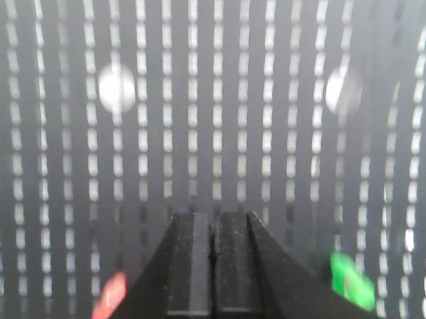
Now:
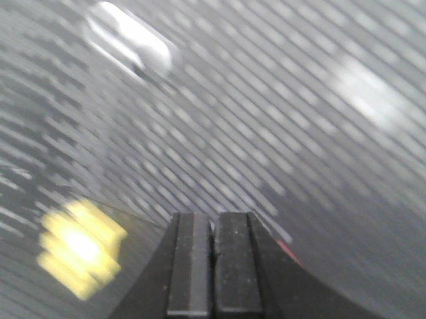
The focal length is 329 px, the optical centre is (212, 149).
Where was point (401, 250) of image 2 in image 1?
hidden
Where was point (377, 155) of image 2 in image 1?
[178, 150]
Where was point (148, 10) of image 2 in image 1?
out of view
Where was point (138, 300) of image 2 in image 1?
on the gripper
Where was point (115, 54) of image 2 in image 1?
out of view
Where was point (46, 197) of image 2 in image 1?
out of view
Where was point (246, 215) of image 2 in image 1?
on the gripper
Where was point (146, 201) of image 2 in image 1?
out of view
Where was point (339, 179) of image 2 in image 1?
[151, 183]
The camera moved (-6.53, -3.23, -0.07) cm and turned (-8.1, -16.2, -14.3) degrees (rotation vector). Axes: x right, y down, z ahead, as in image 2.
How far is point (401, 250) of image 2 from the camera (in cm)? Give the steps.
Same point in image 1: hidden, so can't triangulate
Estimated depth ≈ 22.3 cm
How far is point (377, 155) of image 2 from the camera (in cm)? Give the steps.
Same point in image 1: (178, 150)
Lens distortion: small
Without the rotation = (178, 150) rotated by (8.1, 16.2, 14.3) degrees = (278, 106)
Disparity in x = 278 - 377 = -99 px
Pixels from centre = 278 - 212 = 66 px
Depth = (focal length · move right - pixels from centre · move ahead) / disparity = (329 · (-6.53) - 66 · (-0.07)) / (-99) = (-2148.37 - (-4.62)) / (-99) = -2143.75 / (-99) = 21.7 cm
